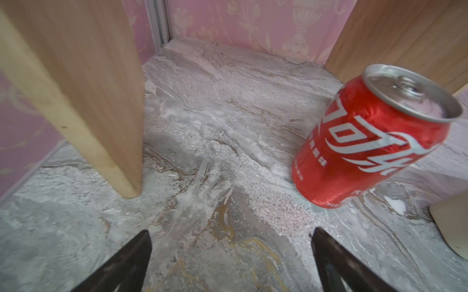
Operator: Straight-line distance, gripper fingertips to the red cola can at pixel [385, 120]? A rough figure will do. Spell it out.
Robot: eleven centimetres
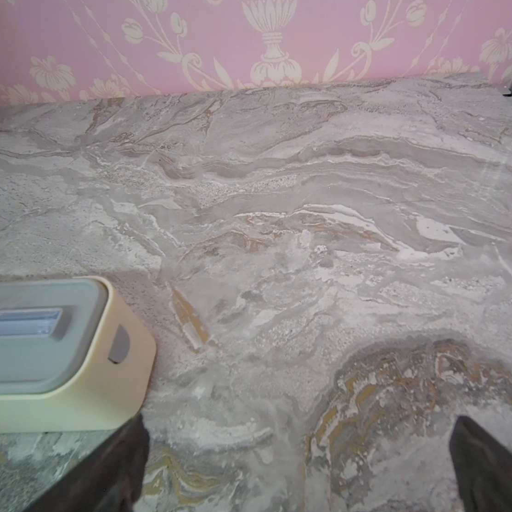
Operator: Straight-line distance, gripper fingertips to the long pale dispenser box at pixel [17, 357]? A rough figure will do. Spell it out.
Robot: twelve centimetres
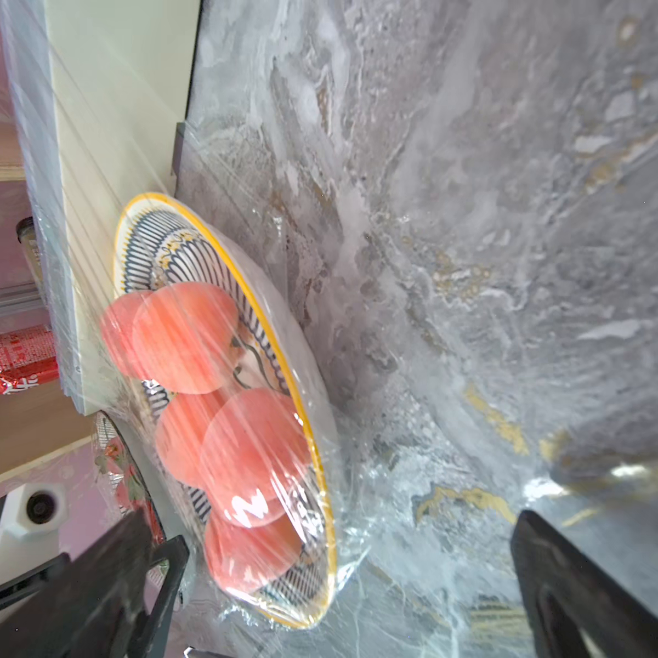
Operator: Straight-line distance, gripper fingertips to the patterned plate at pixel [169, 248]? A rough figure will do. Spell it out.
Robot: sixteen centimetres
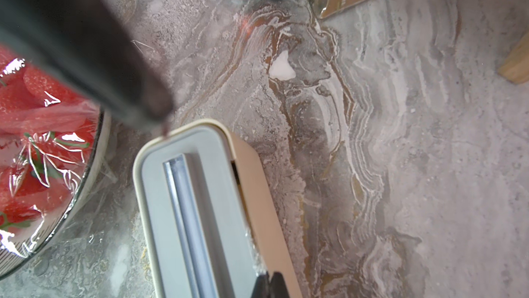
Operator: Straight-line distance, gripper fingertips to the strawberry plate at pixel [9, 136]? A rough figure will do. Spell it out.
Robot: nineteen centimetres
